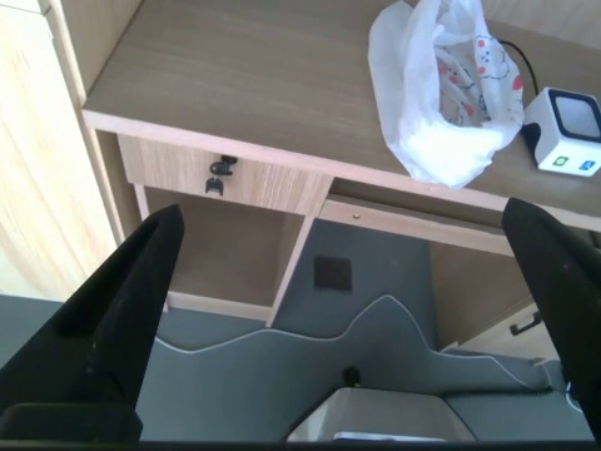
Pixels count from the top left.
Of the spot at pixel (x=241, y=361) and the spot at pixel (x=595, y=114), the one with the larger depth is the spot at pixel (x=241, y=361).
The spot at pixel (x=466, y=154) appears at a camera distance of 0.469 m.
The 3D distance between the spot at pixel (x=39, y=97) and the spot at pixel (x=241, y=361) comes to 0.744 m.
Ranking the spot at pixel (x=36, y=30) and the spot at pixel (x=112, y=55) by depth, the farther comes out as the spot at pixel (x=112, y=55).
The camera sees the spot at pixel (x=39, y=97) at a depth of 0.475 m.
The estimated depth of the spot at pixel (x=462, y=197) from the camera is 0.547 m.
